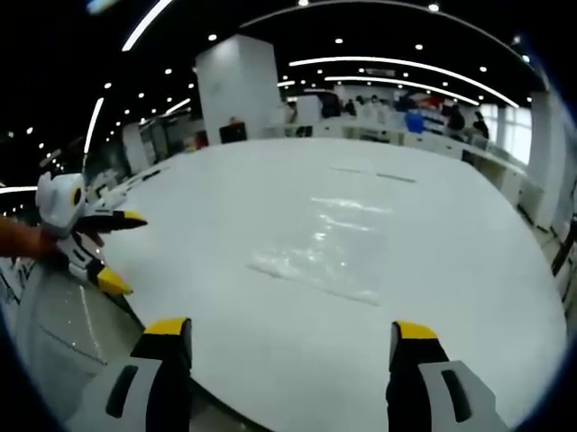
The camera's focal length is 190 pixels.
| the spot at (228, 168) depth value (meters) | 0.670 |
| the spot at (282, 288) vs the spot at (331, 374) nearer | spot at (331, 374) |
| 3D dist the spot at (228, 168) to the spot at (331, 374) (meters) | 0.700 |
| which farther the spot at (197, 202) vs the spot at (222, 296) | spot at (197, 202) |
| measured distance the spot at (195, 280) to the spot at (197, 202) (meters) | 0.279 |
